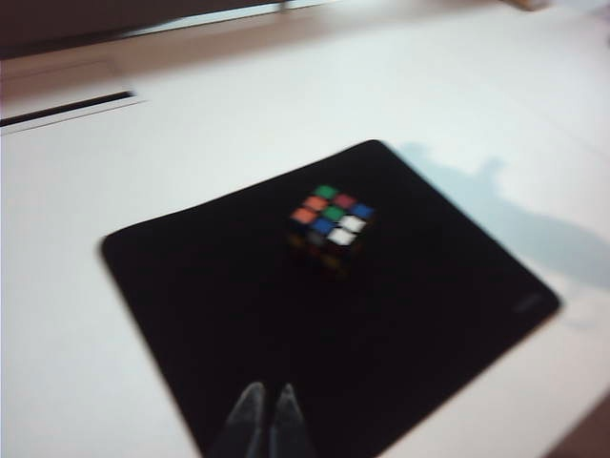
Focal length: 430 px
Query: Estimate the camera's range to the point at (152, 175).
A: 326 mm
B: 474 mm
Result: B: 474 mm
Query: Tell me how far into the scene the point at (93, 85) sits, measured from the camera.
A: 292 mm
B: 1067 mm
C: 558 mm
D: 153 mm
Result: C: 558 mm
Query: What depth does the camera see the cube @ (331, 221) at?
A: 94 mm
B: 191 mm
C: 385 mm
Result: C: 385 mm
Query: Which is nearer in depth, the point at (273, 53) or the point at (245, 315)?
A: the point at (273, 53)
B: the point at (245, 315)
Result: B: the point at (245, 315)
